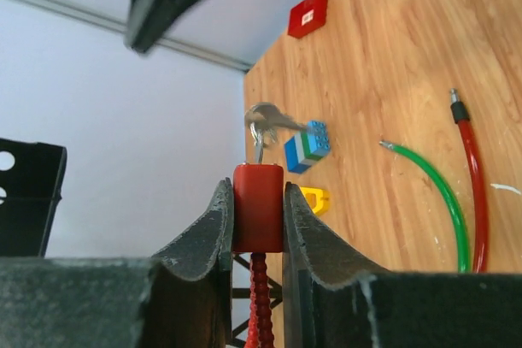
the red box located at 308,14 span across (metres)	0.108
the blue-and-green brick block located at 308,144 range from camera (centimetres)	69.0
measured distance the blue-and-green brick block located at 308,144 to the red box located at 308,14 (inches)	11.9
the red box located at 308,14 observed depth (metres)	0.795
